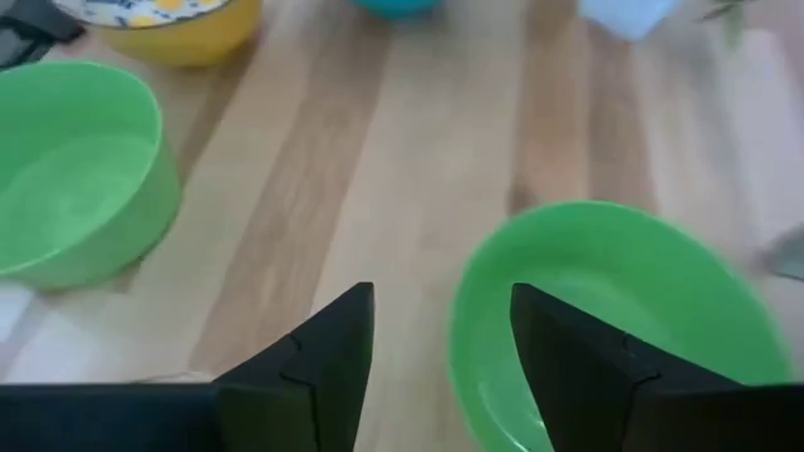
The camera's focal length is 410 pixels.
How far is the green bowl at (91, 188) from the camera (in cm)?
20.4
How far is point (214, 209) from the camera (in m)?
0.22
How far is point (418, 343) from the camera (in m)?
0.18
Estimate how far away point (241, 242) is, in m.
0.21
